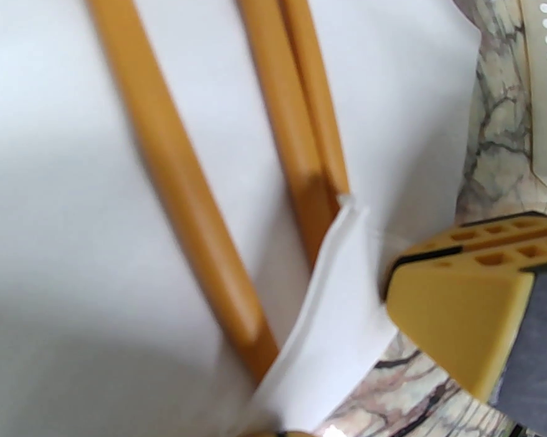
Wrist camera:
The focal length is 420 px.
Say how far the surface at <320, 105> is from the surface at <511, 258>. Report lengths in centimetres. Answer in JSON. Answer: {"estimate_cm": 6.1}
Please give distance of the surface at <199, 429> from the surface at <469, 198>. Report lengths in centimetres. Answer in JSON. Answer: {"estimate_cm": 14.2}
In this picture, how far from the camera is the surface at <191, 33> (centimetres)? Answer in JSON. Answer: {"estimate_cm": 7.0}
does the surface at <248, 404> sit further than 18 cm away from the lens
Answer in JSON. Answer: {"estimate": false}
Relative to the camera, is the surface at <199, 429> farther off than the surface at <415, 279>? Answer in JSON. Answer: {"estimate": false}
Based on this photo, what's the distance between the surface at <248, 404> and the surface at <191, 33> (centimetres)? Answer in JSON. Answer: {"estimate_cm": 7.7}
